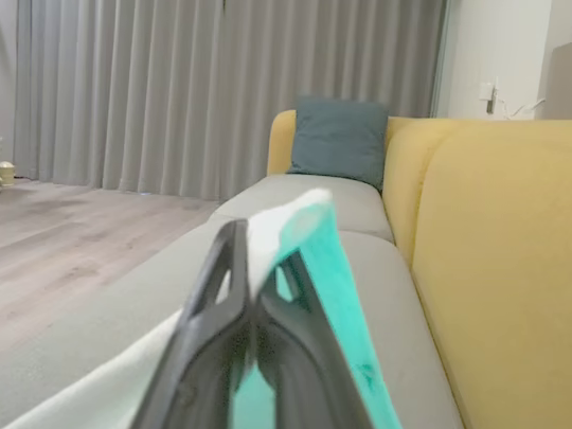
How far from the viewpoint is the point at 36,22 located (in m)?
3.66

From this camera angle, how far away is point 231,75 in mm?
3542

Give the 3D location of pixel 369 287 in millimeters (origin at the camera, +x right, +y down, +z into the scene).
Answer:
(147, 130, 953)

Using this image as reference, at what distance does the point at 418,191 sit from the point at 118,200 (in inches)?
96.60

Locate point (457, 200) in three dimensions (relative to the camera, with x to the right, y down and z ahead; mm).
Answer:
(299, -25, 939)

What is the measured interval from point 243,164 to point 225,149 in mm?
165

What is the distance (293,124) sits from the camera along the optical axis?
2686 mm

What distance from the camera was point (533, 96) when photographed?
1568mm

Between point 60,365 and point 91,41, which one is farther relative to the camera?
point 91,41

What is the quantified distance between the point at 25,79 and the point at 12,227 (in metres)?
1.75

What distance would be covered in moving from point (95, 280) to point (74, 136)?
2236 mm

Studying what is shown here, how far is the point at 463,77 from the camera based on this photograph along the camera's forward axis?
2.60 metres

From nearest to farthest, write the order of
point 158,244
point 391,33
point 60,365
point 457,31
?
1. point 60,365
2. point 158,244
3. point 457,31
4. point 391,33

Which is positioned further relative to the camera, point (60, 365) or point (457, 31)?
point (457, 31)

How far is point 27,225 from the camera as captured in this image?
8.429 feet

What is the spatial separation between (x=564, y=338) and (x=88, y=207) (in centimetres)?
303.1

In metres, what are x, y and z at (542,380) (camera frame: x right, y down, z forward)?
(0.222, 0.144, 0.471)

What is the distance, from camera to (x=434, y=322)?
3.189 ft

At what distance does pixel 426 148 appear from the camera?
57.96 inches

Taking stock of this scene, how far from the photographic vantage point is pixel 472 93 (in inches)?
91.80

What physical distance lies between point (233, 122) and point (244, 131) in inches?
3.92

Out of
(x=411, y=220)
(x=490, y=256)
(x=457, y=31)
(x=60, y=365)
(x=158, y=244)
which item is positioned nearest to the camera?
(x=60, y=365)

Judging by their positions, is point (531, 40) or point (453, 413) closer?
point (453, 413)
